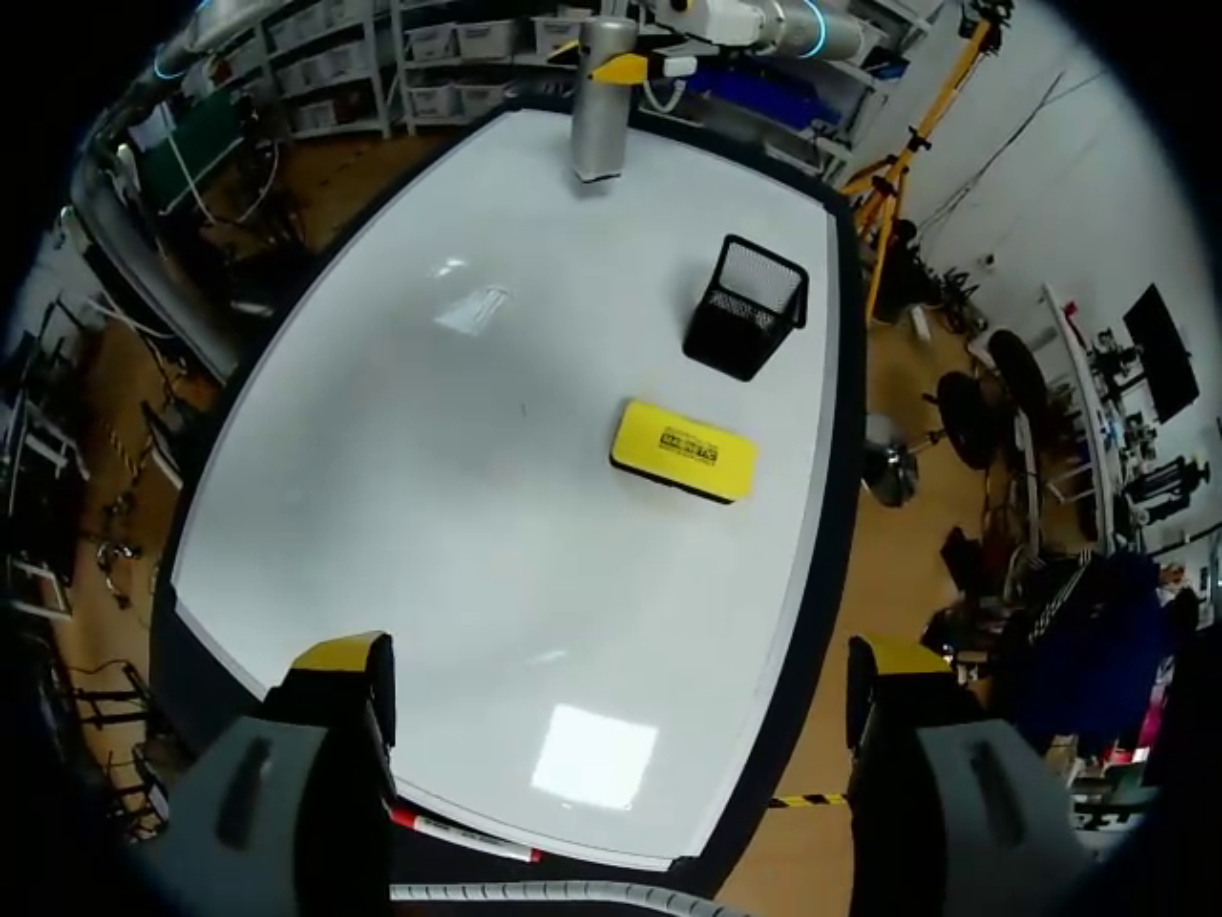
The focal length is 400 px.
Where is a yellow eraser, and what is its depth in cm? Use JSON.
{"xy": [663, 447], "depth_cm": 29.9}
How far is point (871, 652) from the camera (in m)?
0.084
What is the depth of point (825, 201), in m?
0.509
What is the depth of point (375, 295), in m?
0.334
